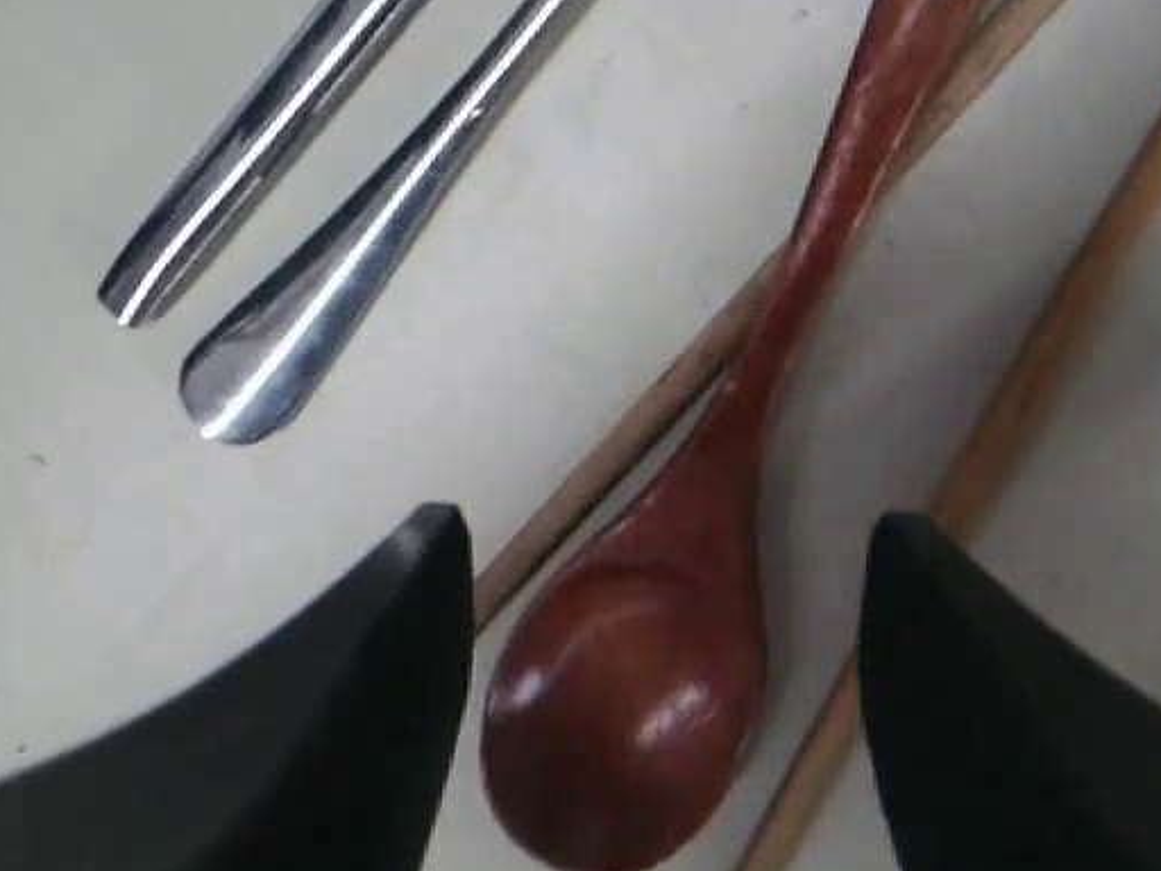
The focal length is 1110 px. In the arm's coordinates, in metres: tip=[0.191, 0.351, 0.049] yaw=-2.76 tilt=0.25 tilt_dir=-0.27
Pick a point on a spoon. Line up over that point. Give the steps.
Spoon: pixel (654, 717)
Going straight down, the gripper lands at: (706, 470)
Gap right in the picture ≈ -0.005 m
Gap up in the picture ≈ -0.034 m
Picture right, in the arm's axes = (cos(yaw), sin(yaw)) = (cos(-2.76), sin(-2.76)) = (-0.928, -0.372)
Picture up, in the arm's axes = (-sin(yaw), cos(yaw)) = (0.372, -0.928)
Move = gap right × picture right + gap up × picture up = -0.005 × (-0.928, -0.372) + (-0.034) × (0.372, -0.928) = (-0.008, 0.033) m
New position = tip + move = (0.191, 0.351) + (-0.008, 0.033) = (0.183, 0.384) m
Distance to move = √((-0.008)² + 0.033²) = 0.034 m
Lined up to begin with (within 0.02 m)? 0.034 ≥ 0.02, so no
